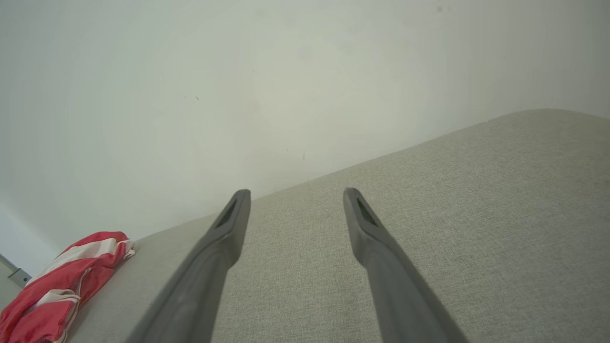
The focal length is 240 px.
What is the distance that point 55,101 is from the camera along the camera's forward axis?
24.58 inches

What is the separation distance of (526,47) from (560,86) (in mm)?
126

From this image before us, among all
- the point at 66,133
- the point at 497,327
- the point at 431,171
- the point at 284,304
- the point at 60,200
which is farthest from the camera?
the point at 60,200

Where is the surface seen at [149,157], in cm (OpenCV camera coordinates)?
(-45.8, -9.3, 67.5)

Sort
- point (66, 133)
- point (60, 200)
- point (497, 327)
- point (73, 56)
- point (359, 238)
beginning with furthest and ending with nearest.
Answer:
1. point (60, 200)
2. point (66, 133)
3. point (73, 56)
4. point (497, 327)
5. point (359, 238)

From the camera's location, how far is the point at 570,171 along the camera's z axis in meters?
0.239

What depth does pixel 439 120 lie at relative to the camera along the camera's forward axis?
55.1cm

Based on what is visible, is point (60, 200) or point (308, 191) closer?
point (308, 191)

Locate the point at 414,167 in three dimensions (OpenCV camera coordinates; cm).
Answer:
(16.7, -3.4, 36.1)

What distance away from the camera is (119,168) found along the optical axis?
704mm

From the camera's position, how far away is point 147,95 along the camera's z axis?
59.4cm

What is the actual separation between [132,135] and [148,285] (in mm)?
478

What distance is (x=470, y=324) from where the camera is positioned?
0.550 ft

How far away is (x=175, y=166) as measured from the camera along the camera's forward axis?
0.680 m

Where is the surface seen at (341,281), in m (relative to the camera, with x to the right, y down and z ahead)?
(0.036, 0.094, 0.239)

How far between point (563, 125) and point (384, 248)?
17.11 inches

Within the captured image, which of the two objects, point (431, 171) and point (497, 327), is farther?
point (431, 171)

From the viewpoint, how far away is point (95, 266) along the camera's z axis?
447 millimetres

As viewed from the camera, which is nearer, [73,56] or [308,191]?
[308,191]

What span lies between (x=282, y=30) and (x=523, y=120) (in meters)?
0.485

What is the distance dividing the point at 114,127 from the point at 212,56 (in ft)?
1.197

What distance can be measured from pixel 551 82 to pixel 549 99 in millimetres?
36

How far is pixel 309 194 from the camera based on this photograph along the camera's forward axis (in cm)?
42.1
